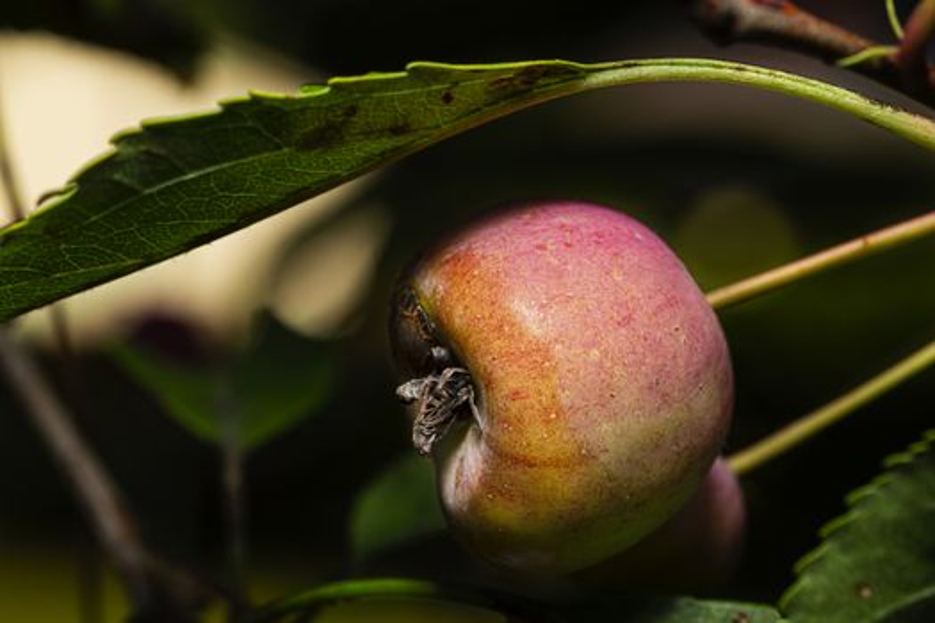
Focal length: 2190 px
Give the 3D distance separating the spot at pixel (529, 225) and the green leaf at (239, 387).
roughly 3.7 inches
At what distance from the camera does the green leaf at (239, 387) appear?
roughly 10.7 inches
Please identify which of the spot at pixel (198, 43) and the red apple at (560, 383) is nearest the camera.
the red apple at (560, 383)
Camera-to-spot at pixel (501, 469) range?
roughly 7.0 inches
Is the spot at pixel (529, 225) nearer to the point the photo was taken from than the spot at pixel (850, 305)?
yes
